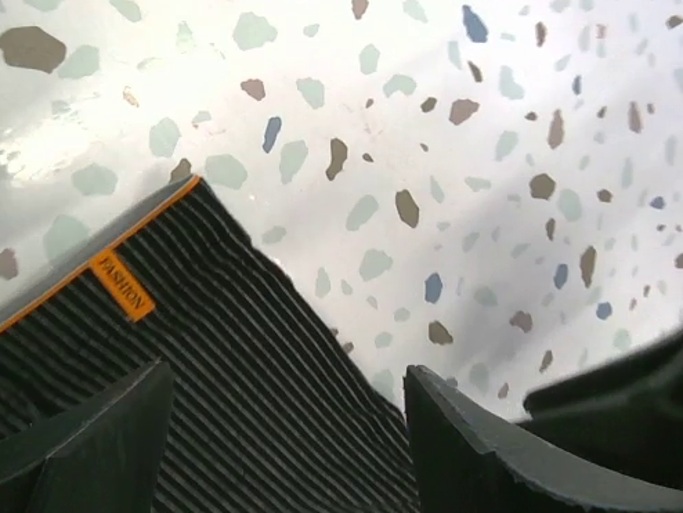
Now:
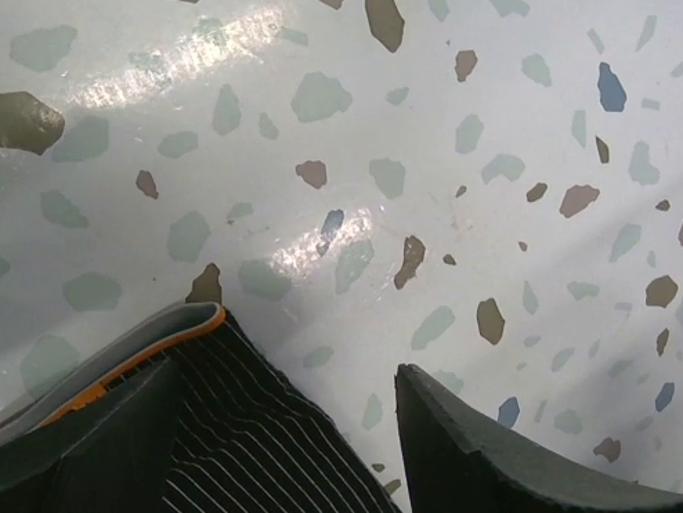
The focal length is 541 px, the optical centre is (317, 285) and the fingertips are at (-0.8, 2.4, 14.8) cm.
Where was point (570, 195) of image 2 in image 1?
[455, 107]
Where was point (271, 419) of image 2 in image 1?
[242, 273]
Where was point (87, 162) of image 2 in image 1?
[84, 79]
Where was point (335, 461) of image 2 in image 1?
[298, 315]
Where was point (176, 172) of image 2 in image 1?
[151, 87]
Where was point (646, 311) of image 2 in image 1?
[532, 203]
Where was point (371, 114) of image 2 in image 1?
[293, 43]
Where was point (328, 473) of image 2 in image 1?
[292, 326]
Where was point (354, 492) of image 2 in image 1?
[317, 345]
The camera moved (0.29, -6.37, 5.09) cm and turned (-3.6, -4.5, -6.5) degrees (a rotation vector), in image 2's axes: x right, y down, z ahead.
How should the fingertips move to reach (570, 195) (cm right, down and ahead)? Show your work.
Match in image 1: (455, 107)
Lens distortion: small
Without the rotation = (455, 107) rotated by (3.6, 4.5, 6.5) degrees = (527, 84)
Shift in y = 84 - 195 = -111 px
Pixels from centre = 84 - 285 = -201 px
Depth = (focal length * move down - pixels from centre * move ahead) / shift = (541 * (-6.37) - (-201) * 5.09) / (-111) = (-3446.17 - (-1023.09)) / (-111) = -2423.08 / (-111) = 21.8 cm
Right of the camera = (x - centre x) * depth / focal length = (570 - 317) * 21.8 / 541 = 10.2 cm
Down from the camera = (y - centre y) * depth / focal length = (195 - 285) * 21.8 / 541 = -3.6 cm
From the fingertips = (right, down, depth) - fingertips = (10.2, -3.6, 21.8) - (-0.8, 2.4, 14.8) = (11.0, -6.0, 7.0) cm
Is that point where the fingertips would close? no
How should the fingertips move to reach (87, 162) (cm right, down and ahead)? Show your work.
Match in image 1: (84, 79)
Lens distortion: small
Without the rotation = (84, 79) rotated by (3.6, 4.5, 6.5) degrees = (153, 23)
Shift in y = 23 - 162 = -139 px
Pixels from centre = 23 - 285 = -262 px
Depth = (focal length * move down - pixels from centre * move ahead) / shift = (541 * (-6.37) - (-262) * 5.09) / (-139) = (-3446.17 - (-1333.58)) / (-139) = -2112.59 / (-139) = 15.2 cm
Right of the camera = (x - centre x) * depth / focal length = (87 - 317) * 15.2 / 541 = -6.5 cm
Down from the camera = (y - centre y) * depth / focal length = (162 - 285) * 15.2 / 541 = -3.5 cm
From the fingertips = (right, down, depth) - fingertips = (-6.5, -3.5, 15.2) - (-0.8, 2.4, 14.8) = (-5.7, -5.9, 0.4) cm
Is that point where the fingertips would close? no
